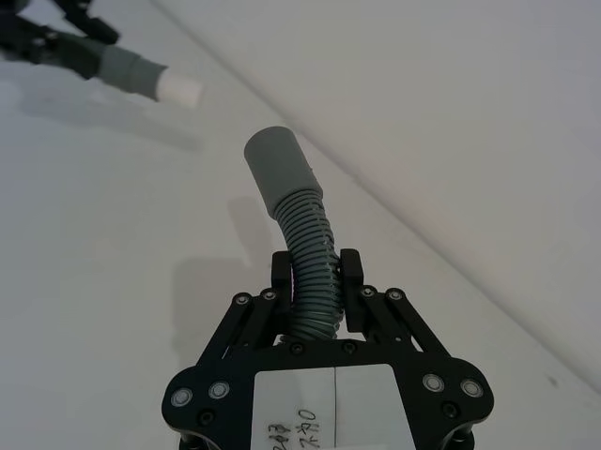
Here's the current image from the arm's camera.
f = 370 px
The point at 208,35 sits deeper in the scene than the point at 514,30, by 185 mm.
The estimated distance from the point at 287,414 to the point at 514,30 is 304 mm.
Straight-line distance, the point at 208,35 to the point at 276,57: 109 mm.
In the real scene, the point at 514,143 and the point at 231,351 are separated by 287 mm, point to point.
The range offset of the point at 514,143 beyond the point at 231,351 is 175 mm.
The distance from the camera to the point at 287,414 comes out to 96 mm.
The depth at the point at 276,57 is 410 mm.
